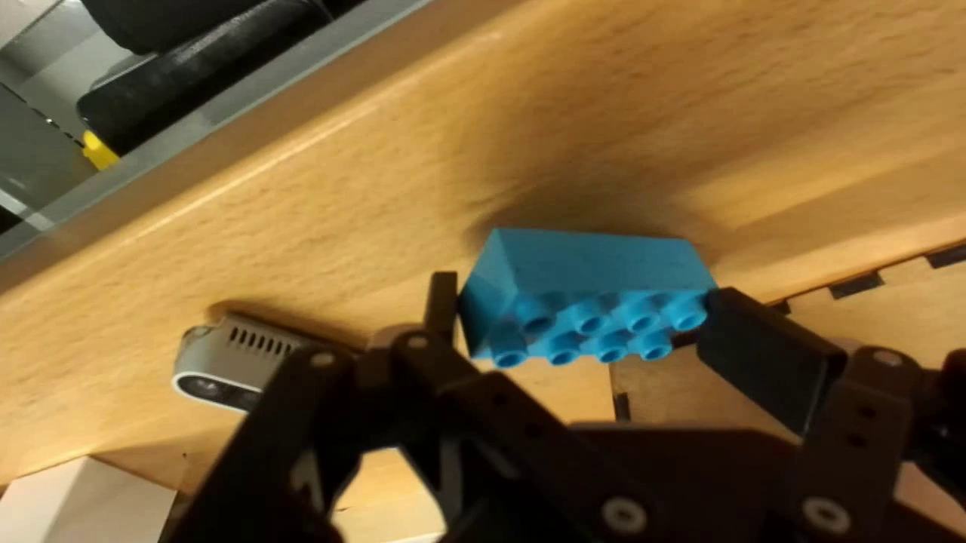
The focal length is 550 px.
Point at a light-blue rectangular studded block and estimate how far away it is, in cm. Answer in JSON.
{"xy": [571, 295], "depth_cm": 13.3}
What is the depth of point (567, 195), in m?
0.150
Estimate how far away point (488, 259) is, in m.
0.143
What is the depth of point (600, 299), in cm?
13.7
